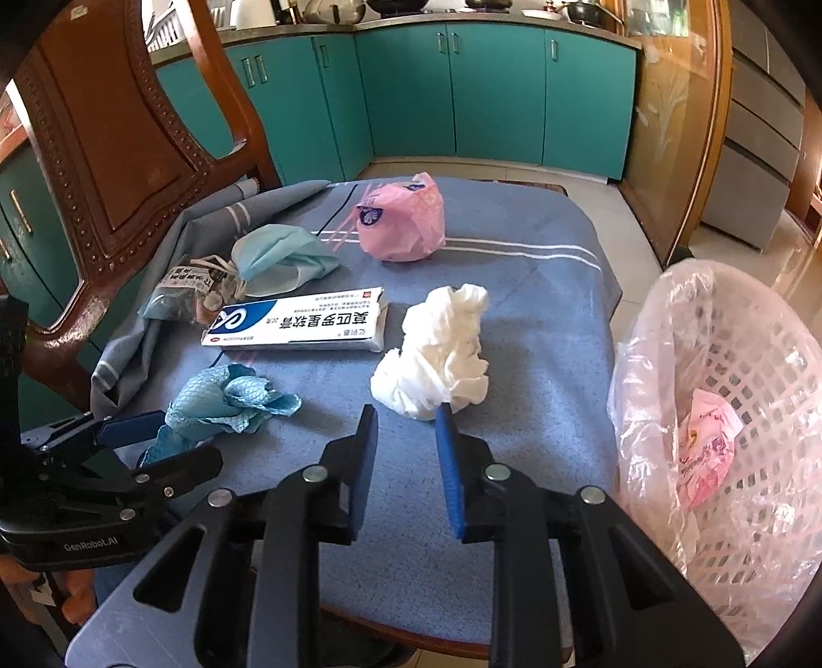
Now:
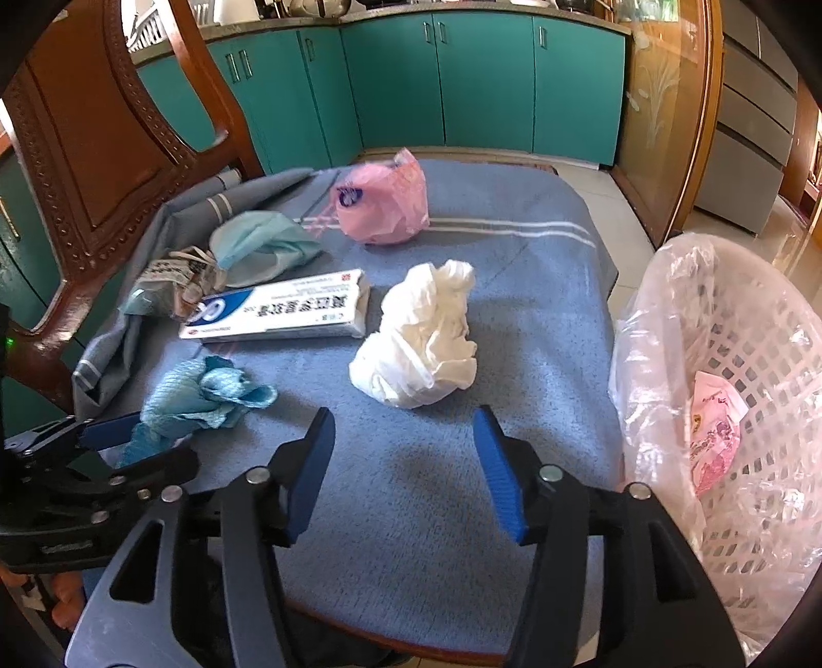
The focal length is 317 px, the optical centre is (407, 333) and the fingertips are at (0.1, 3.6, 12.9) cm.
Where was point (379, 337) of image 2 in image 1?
[401, 355]
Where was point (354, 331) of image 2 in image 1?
[374, 346]
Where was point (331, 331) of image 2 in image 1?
[351, 345]
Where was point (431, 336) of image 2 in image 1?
[448, 356]
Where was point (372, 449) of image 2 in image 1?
[390, 457]
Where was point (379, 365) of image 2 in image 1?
[401, 380]
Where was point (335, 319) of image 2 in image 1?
[356, 334]
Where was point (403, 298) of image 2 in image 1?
[423, 319]
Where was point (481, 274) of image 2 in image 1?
[493, 295]
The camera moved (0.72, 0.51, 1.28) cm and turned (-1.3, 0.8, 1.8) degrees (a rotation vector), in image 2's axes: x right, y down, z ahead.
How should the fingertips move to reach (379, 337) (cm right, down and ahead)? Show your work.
Match in image 1: (401, 355)
Lens distortion: small
With the camera's turn undone = (401, 355) rotated by (1.3, -0.8, -1.8) degrees = (397, 348)
Parallax in x = 397 − 379 = 18 px
Pixels from centre = 397 − 407 = -10 px
Depth = (focal length × move right − pixels from centre × move ahead) ÷ parallax = (317 × 0.72 − (-10) × 1.28) ÷ 18 = (228.24 − (-12.8)) ÷ 18 = 241.04 ÷ 18 = 13.4 cm
Right of the camera = (x − centre x) × depth ÷ focal length = (379 − 407) × 13.4 ÷ 317 = -1.2 cm
Down from the camera = (y − centre y) × depth ÷ focal length = (337 − 333) × 13.4 ÷ 317 = 0.2 cm
Offset = (right, down, depth) − fingertips = (-1.2, 0.2, 13.4) − (0.1, 3.6, 12.9) = (-1.3, -3.4, 0.5) cm
If I closed now, would that point be between the fingertips? no
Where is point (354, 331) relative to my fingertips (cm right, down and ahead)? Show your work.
Match in image 1: (374, 346)
Lens distortion: small
With the camera's turn undone = (374, 346) rotated by (1.3, -0.8, -1.8) degrees = (370, 340)
Parallax in x = 370 − 354 = 16 px
Pixels from centre = 370 − 407 = -37 px
Depth = (focal length × move right − pixels from centre × move ahead) ÷ parallax = (317 × 0.72 − (-37) × 1.28) ÷ 16 = (228.24 − (-47.36)) ÷ 16 = 275.6 ÷ 16 = 17.2 cm
Right of the camera = (x − centre x) × depth ÷ focal length = (354 − 407) × 17.2 ÷ 317 = -2.9 cm
Down from the camera = (y − centre y) × depth ÷ focal length = (331 − 333) × 17.2 ÷ 317 = -0.1 cm
Offset = (right, down, depth) − fingertips = (-2.9, -0.1, 17.2) − (0.1, 3.6, 12.9) = (-3.0, -3.7, 4.3) cm
If I closed now, would that point be between the fingertips? no
